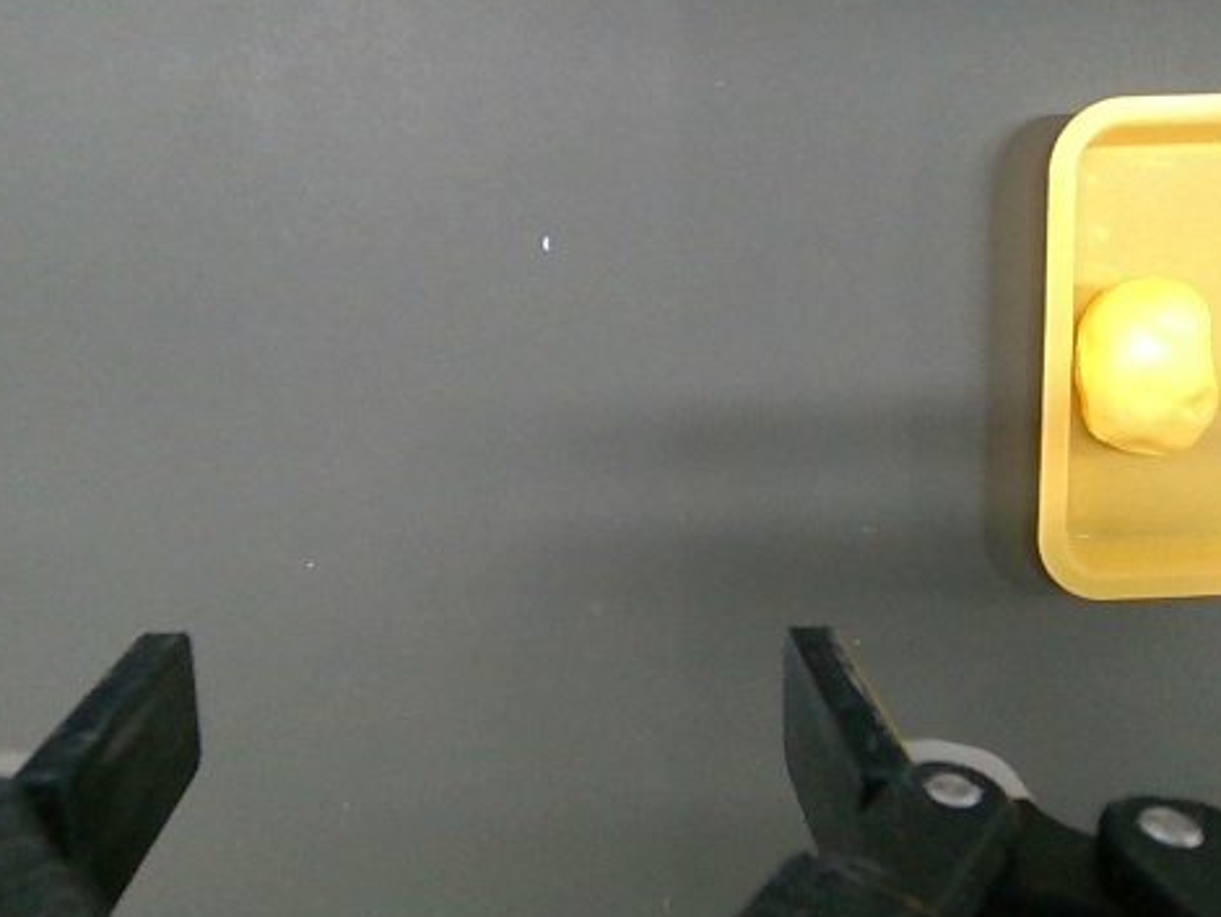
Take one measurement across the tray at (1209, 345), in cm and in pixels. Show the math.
Real size ≈ 26.4 cm
Endpoints: (1209, 97), (1209, 593)
Apparent size = 593 − 97 = 496 px
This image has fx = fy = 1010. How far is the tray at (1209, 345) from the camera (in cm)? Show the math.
Depth = focal length × real size ÷ apparent size = 1010 × 26.4 ÷ 496 = 53.8 cm
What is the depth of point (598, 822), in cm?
57.8
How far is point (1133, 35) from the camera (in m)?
0.525
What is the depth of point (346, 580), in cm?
55.8
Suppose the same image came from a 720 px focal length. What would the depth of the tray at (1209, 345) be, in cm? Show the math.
Depth = focal length × real size ÷ apparent size = 720 × 26.4 ÷ 496 = 38.3 cm
